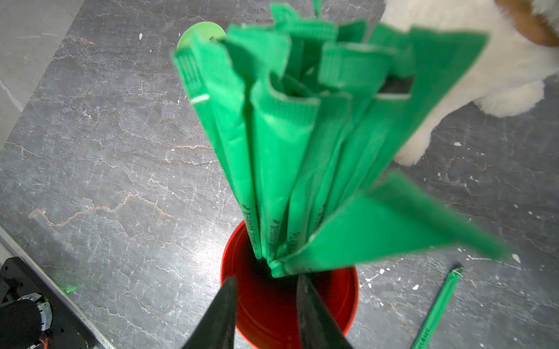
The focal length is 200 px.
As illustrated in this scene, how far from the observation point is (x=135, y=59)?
12.36 inches

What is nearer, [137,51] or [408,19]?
[408,19]

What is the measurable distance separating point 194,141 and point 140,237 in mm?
149

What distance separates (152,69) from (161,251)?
25.7 cm

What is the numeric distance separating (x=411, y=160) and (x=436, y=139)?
0.047m

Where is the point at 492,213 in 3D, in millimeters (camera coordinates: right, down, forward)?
(240, 38, 210)

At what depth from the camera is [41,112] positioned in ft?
1.113

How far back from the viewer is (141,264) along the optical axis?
276 mm

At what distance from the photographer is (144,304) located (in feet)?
0.881

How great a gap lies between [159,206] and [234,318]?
0.786ft

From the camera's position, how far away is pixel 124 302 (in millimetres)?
274

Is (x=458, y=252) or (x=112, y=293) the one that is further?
(x=112, y=293)

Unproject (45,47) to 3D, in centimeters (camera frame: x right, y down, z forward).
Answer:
(-41.1, -22.0, 35.9)

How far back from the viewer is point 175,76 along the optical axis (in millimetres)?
296

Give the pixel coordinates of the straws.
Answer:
[286, 150]

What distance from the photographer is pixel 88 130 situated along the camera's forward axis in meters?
0.317

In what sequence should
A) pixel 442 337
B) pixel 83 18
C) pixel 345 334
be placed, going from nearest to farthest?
pixel 345 334
pixel 442 337
pixel 83 18

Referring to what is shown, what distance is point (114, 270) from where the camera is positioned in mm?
282
